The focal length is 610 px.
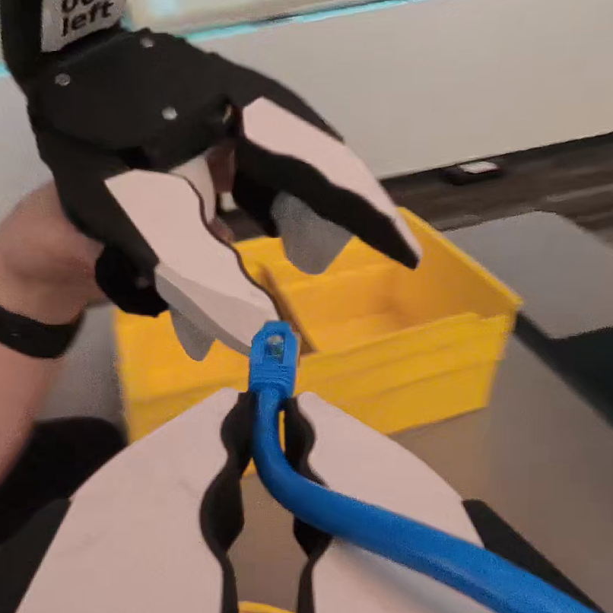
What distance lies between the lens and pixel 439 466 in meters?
0.450

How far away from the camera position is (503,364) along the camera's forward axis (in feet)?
1.830

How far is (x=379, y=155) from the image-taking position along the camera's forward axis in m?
3.137

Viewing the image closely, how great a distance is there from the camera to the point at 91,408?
556 millimetres

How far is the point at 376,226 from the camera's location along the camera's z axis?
24.2cm
